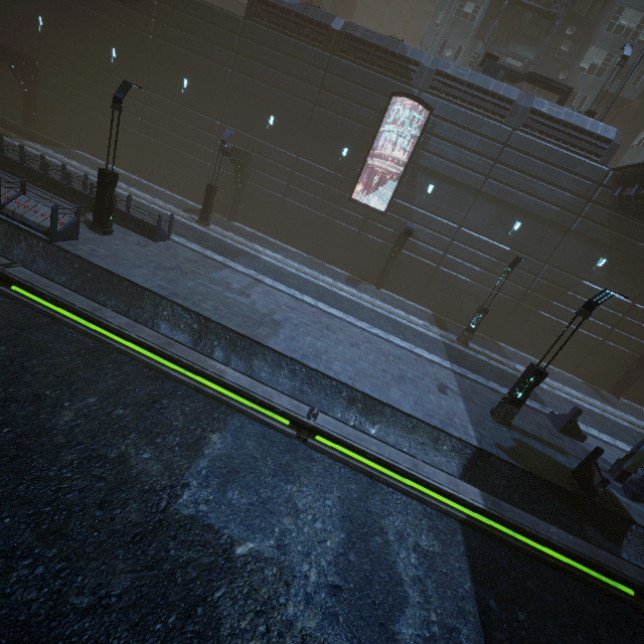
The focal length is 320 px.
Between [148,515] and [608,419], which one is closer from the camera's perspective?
[148,515]

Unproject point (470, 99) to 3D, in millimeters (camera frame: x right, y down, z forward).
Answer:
(8895, -13357, 19297)

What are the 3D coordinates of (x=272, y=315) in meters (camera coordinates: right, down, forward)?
(-1.95, -0.26, 12.62)

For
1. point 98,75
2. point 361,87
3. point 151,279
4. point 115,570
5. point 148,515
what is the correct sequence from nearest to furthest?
point 115,570
point 148,515
point 151,279
point 361,87
point 98,75

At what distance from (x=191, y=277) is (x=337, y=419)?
8.15 metres

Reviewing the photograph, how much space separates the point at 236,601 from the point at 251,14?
93.2 feet

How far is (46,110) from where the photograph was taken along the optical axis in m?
25.0

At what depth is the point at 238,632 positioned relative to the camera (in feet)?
16.2

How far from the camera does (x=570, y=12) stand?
89.2 feet

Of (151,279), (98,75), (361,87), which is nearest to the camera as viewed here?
(151,279)

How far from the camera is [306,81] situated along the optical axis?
2058 cm

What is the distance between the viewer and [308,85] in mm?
20594

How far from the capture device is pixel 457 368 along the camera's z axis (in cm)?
1528

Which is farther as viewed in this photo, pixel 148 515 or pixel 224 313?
pixel 224 313

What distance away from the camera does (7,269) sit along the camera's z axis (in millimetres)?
9391

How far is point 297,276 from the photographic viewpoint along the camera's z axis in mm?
18422

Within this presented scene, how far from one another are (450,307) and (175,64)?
25469mm

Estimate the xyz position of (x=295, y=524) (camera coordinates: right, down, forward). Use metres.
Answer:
(-0.56, 4.27, 6.77)

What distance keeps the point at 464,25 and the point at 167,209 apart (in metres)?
31.1

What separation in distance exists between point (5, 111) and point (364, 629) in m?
39.8

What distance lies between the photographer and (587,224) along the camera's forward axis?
64.9ft

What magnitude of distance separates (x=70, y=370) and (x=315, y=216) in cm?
1837

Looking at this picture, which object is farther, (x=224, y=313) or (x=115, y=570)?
(x=224, y=313)
